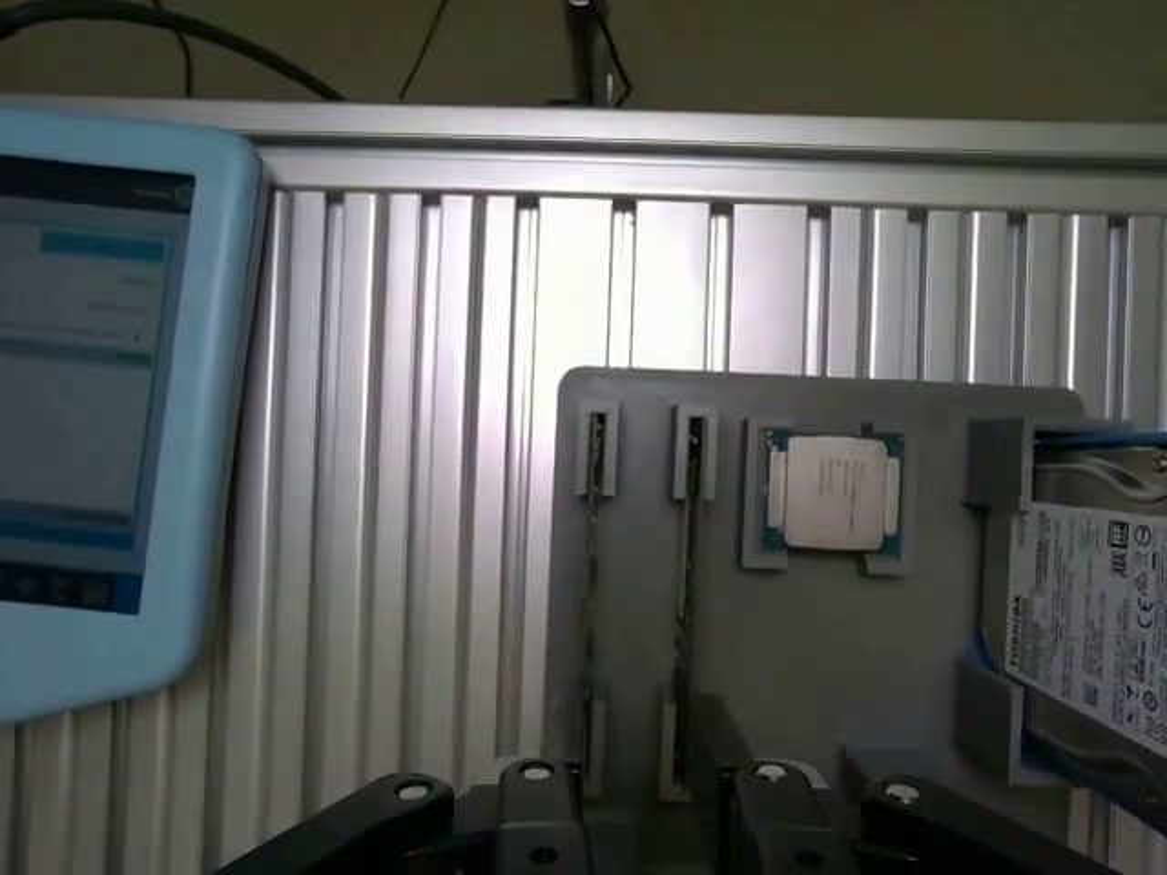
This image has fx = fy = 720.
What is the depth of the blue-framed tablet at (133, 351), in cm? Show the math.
True span ≈ 21.0 cm
Opposite edges: (133, 123), (133, 693)
Apparent span = 693 - 123 = 570 px
Depth = focal length × true span / apparent span = 720 × 21.0 / 570 = 26.5 cm
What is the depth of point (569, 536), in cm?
28.6
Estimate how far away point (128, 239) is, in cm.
26.6
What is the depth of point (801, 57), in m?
1.22
